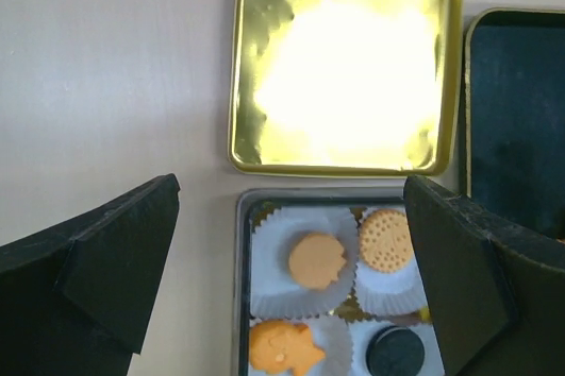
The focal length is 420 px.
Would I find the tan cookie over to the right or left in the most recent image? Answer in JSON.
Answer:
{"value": "right"}
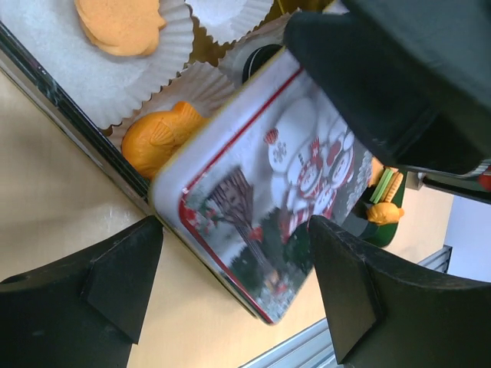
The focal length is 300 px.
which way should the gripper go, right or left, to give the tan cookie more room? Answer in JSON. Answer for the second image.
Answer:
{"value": "right"}
